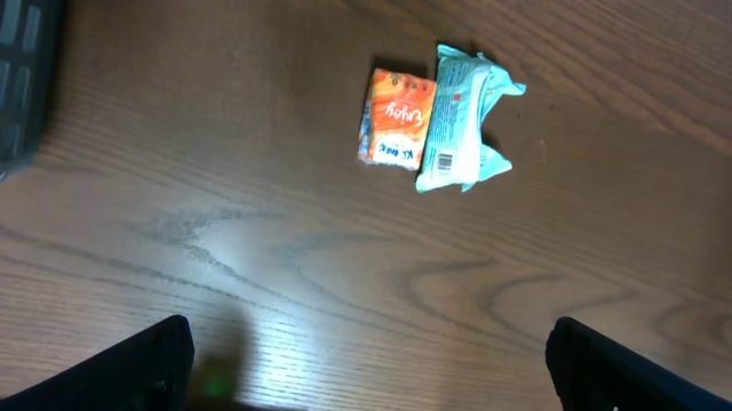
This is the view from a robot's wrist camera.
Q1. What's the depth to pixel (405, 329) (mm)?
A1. about 370 mm

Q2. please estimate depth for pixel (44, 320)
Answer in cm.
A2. about 29.7 cm

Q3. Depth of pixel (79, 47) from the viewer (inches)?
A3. about 10.7 in

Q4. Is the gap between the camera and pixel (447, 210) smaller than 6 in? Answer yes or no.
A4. no

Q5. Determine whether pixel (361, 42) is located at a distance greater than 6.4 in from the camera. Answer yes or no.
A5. yes

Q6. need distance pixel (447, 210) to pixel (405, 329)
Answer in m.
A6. about 0.125 m

